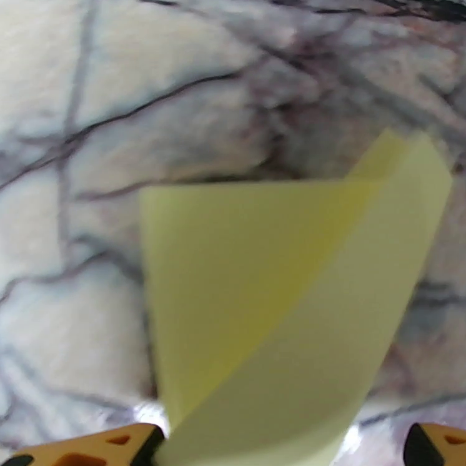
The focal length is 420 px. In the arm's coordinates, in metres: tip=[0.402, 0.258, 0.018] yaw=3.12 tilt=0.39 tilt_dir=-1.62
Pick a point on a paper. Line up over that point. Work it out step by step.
Paper: pixel (280, 288)
Spot straight below the gripper: (299, 382)
Gap right in the image ≈ -0.005 m
Gap up in the image ≈ 0.029 m
Image right, in the arm's axes = (cos(yaw), sin(yaw)) = (cos(3.12), sin(3.12)) = (-1.000, 0.022)
Image up, in the arm's axes = (-sin(yaw), cos(yaw)) = (-0.022, -1.000)
Move = gap right · image right + gap up · image up = -0.005 · (-1.000, 0.022) + 0.029 · (-0.022, -1.000) = (0.004, -0.029) m
New position = tip + move = (0.402, 0.258) + (0.004, -0.029) = (0.406, 0.229) m
Distance to move = √(0.004² + (-0.029)²) = 0.029 m
Lined up before the move (within 0.02 m)? 0.029 ≥ 0.02, so no
